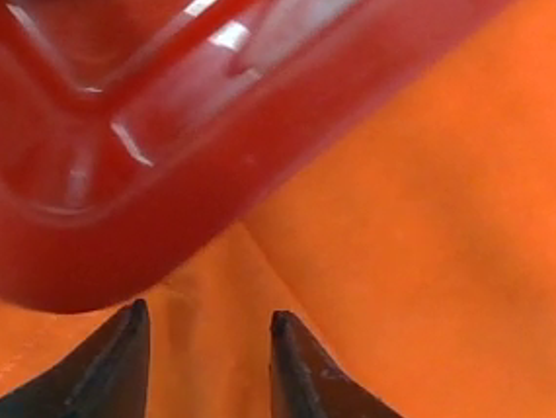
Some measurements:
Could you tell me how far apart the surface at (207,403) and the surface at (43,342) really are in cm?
4.5
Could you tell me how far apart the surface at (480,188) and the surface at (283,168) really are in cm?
10.2
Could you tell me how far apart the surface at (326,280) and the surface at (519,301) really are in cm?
5.3
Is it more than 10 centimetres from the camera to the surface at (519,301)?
Yes.
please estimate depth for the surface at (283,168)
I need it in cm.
10.3
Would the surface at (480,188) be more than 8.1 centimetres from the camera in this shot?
Yes.
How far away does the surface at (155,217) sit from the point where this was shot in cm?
10.0
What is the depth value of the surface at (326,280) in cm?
19.0
